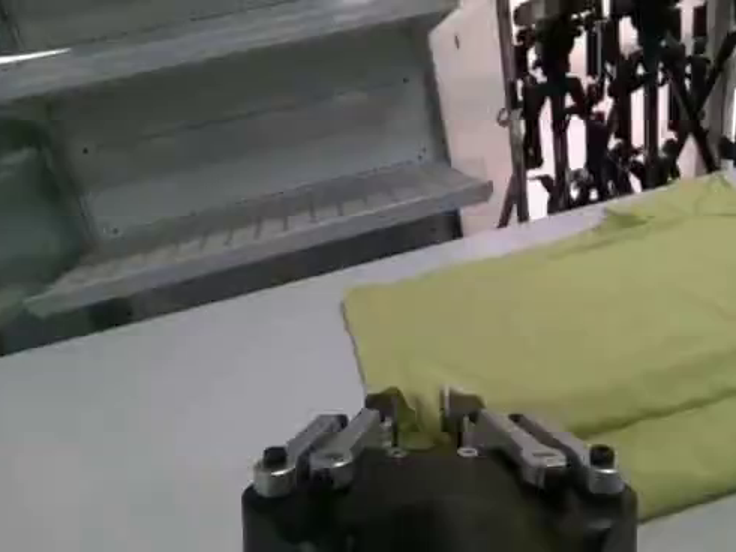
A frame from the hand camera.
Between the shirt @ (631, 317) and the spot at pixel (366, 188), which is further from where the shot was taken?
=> The spot at pixel (366, 188) is deeper.
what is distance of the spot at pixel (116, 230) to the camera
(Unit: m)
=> Estimated at 1.243m.
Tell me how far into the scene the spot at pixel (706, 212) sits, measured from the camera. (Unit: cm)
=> Around 46.7cm.
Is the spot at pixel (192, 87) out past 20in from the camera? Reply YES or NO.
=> YES
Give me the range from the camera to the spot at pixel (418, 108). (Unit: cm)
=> Its depth is about 126.9cm.
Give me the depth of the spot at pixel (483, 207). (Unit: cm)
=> Approximately 140.0cm.
